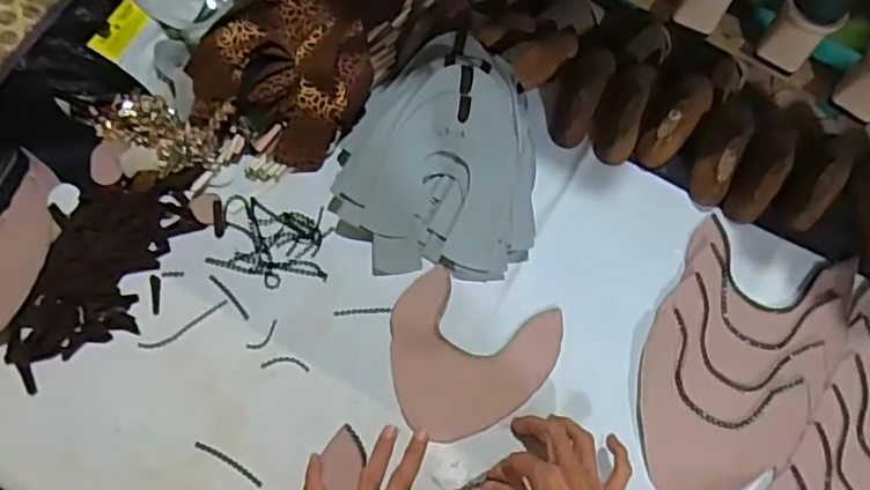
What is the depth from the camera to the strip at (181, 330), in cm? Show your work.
Opposite edges: (139, 347), (227, 303)
True span across the line of sight ≈ 9.5 cm
Apparent span = √((227 − 139)² + (347 − 303)²) = 98 px
Focal length ≈ 660 px
Depth = focal length × true span / apparent span = 660 × 9.5 / 98 = 64.0 cm
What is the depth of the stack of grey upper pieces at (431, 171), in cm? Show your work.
Opposite edges: (460, 31), (460, 280)
True span across the line of sight ≈ 25.8 cm
Apparent span = 280 − 31 = 249 px
Depth = focal length × true span / apparent span = 660 × 25.8 / 249 = 68.4 cm
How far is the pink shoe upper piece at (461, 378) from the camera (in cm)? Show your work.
Opposite edges: (439, 266), (439, 442)
True span across the line of sight ≈ 17.0 cm
Apparent span = 442 − 266 = 176 px
Depth = focal length × true span / apparent span = 660 × 17.0 / 176 = 63.8 cm
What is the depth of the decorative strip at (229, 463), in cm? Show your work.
Opposite edges: (195, 441), (262, 485)
True span across the line of sight ≈ 7.1 cm
Apparent span = √((262 − 195)² + (485 − 441)²) = 80 px
Depth = focal length × true span / apparent span = 660 × 7.1 / 80 = 58.6 cm
